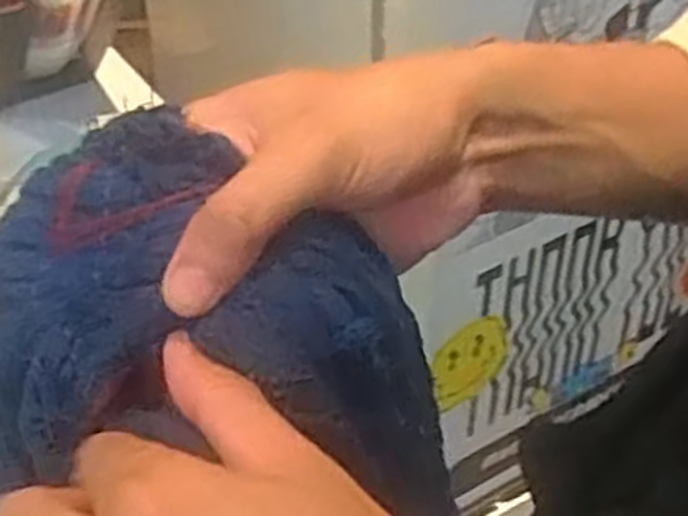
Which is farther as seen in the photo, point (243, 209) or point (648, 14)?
point (648, 14)

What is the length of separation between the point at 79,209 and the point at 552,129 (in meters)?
0.158

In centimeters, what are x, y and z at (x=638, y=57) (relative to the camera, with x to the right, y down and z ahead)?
(10.8, -7.4, 38.2)

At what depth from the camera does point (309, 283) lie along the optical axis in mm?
292

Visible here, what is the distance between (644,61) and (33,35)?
0.533m

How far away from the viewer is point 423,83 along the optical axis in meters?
0.319

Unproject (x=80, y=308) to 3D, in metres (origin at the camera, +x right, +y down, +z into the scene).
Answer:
(-0.073, 0.014, 0.285)

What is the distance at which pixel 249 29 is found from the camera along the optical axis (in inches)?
43.11

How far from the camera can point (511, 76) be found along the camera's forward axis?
337 millimetres

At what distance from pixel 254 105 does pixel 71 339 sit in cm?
9.1

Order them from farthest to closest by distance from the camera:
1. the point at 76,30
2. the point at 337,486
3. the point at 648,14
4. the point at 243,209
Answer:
the point at 648,14, the point at 76,30, the point at 243,209, the point at 337,486

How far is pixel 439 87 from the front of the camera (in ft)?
1.054

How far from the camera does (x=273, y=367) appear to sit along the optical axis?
27.7cm

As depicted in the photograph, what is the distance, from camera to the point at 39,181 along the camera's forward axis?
30.4cm

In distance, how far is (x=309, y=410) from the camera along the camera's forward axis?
280mm

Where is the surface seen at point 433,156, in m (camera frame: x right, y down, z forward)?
(0.027, -0.031, 0.314)

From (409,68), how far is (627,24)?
666 millimetres

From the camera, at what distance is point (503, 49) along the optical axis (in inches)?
13.39

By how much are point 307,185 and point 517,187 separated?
95 millimetres

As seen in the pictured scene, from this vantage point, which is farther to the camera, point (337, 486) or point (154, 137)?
point (154, 137)

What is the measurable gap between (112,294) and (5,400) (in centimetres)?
4.1

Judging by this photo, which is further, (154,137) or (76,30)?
(76,30)

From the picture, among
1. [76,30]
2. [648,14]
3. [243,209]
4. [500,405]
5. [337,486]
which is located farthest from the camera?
[500,405]
